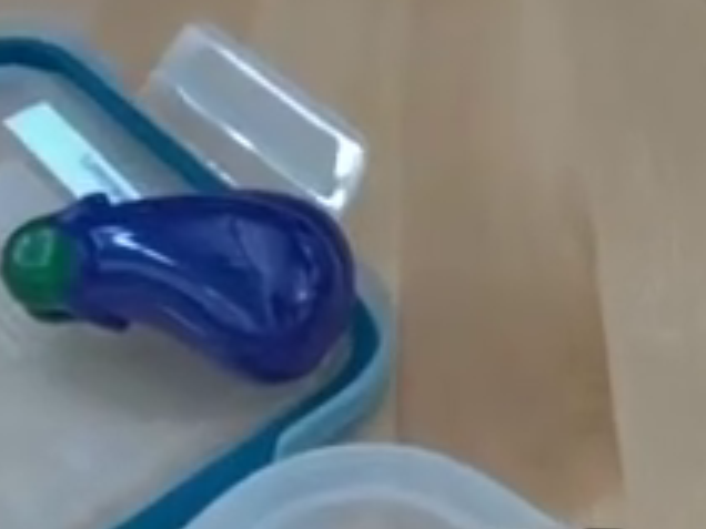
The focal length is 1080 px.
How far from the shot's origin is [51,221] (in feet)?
0.748

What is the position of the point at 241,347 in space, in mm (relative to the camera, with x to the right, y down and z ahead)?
(-21, 17, 215)

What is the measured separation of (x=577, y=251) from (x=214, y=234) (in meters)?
0.093

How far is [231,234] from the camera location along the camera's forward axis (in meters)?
0.220

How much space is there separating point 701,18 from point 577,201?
95 millimetres

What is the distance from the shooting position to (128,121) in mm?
291

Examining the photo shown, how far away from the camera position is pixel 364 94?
1.017 ft

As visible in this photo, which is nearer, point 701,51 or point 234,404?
point 234,404

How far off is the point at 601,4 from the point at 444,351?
0.148 m

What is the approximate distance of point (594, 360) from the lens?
23.9cm

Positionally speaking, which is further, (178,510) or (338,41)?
(338,41)

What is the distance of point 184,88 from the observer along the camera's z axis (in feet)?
0.975

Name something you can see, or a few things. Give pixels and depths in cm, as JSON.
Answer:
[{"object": "blue-purple eggplant", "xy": [201, 287], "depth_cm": 21.6}]

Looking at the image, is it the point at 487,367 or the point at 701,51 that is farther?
the point at 701,51

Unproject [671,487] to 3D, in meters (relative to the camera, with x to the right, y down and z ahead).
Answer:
(0.066, 0.046, 0.214)

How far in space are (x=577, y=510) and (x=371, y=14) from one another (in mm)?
181

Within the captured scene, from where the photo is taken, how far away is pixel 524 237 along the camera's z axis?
0.268 metres

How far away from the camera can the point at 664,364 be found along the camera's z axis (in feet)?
0.779
